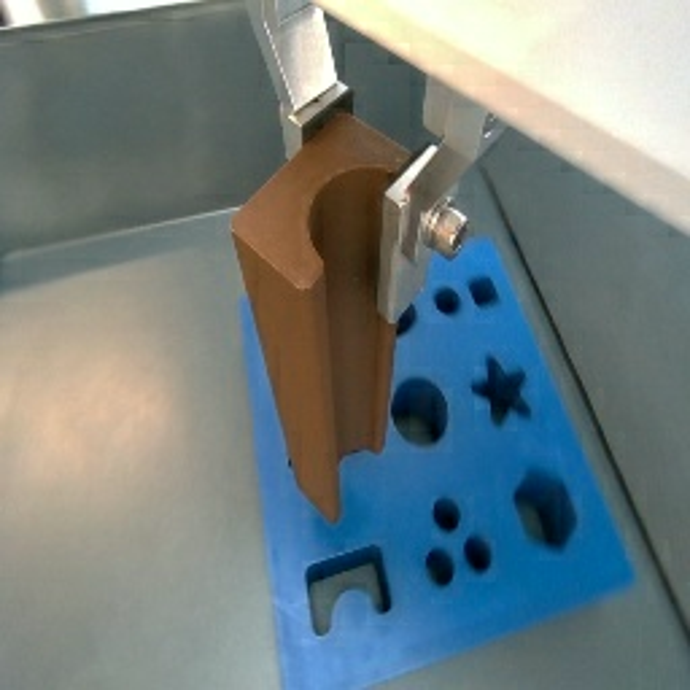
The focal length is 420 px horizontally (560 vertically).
(1) What distance is the point at <623, 502> from the camera at?
[a] 334 millimeters
[b] 168 millimeters
Solution: [a] 334 millimeters
(2) what depth is the point at <359, 626> at
[a] 255 millimeters
[b] 426 millimeters
[c] 152 millimeters
[d] 91 millimeters
Solution: [a] 255 millimeters
(3) Tell me how far into the scene the point at <435, 632> sits, measured from the camera.
[a] 253 millimeters
[b] 135 millimeters
Solution: [a] 253 millimeters
(4) what depth is the point at <597, 513> at
[a] 716 millimeters
[b] 282 millimeters
[c] 1140 millimeters
[d] 450 millimeters
Solution: [b] 282 millimeters
(5) Camera distance of the point at <446, 605>?
[a] 408 millimeters
[b] 1014 millimeters
[c] 643 millimeters
[d] 259 millimeters
Solution: [d] 259 millimeters
(6) What's the z-distance of the point at <675, 402> from the camera?
[a] 311 millimeters
[b] 567 millimeters
Solution: [a] 311 millimeters
(7) How far away from the viewer does the point at <451, 467> sit?
[a] 65 millimeters
[b] 138 millimeters
[c] 30 millimeters
[d] 295 millimeters
Solution: [d] 295 millimeters
